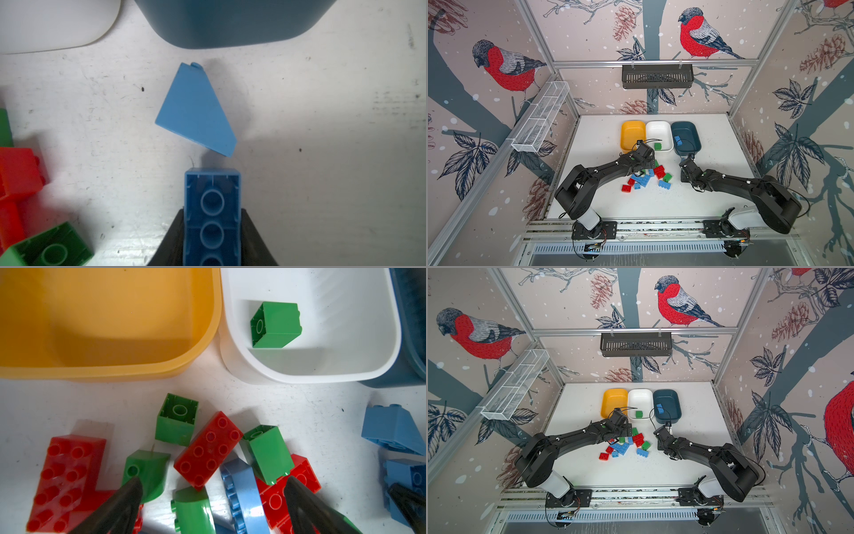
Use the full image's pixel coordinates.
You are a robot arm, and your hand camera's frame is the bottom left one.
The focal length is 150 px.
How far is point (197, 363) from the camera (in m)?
0.164
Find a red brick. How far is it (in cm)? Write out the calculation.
Pixel: (208, 450)
Opposite edges: (194, 438), (222, 462)
Span in the image = sqrt((222 - 194)**2 + (462 - 438)**2) = 37 px
Real span ~ 3.3 cm
Depth = focal length * real span / span in the image = 150 * 3.3 / 37 = 13.4 cm
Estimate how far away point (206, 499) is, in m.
0.121
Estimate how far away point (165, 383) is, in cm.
15.5
